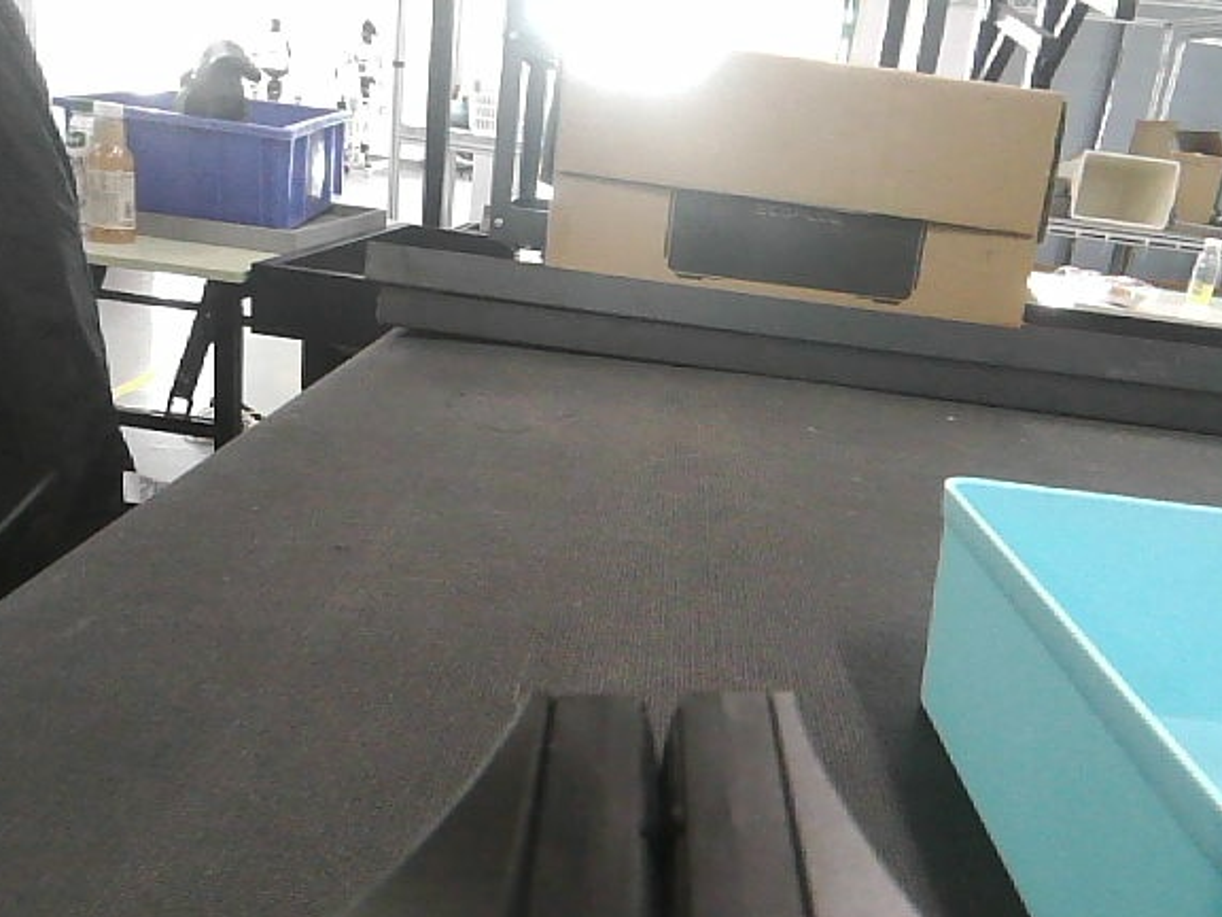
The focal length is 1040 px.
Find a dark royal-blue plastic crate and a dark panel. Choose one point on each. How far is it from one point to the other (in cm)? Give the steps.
Dark royal-blue plastic crate: at (208, 162), depth ≈ 145.8 cm
Dark panel: at (796, 245), depth ≈ 96.8 cm
Gap in the image plane ≈ 77.4 cm
Depth gap = 145.8 - 96.8 = 49.0 cm
Total distance = sqrt(gap in the image plane^2 + depth gap^2) = sqrt(77.4^2 + 49.0^2) = 91.6 cm
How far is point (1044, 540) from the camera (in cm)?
44.1
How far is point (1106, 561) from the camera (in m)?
0.445
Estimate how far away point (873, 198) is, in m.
0.955
